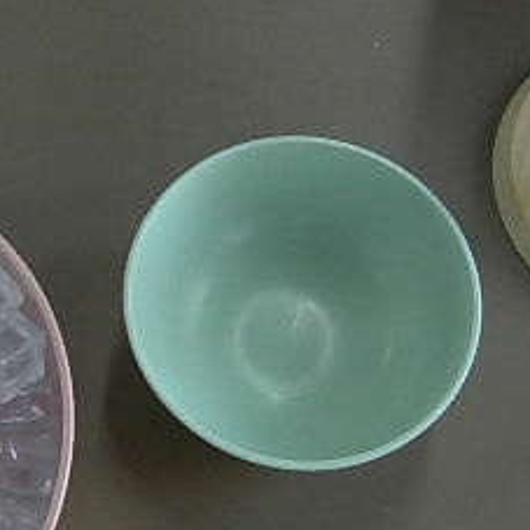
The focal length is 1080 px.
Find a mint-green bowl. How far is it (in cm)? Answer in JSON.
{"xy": [304, 302], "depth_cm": 45.6}
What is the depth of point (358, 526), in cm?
43.5
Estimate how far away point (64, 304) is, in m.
0.477
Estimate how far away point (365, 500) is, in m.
0.438
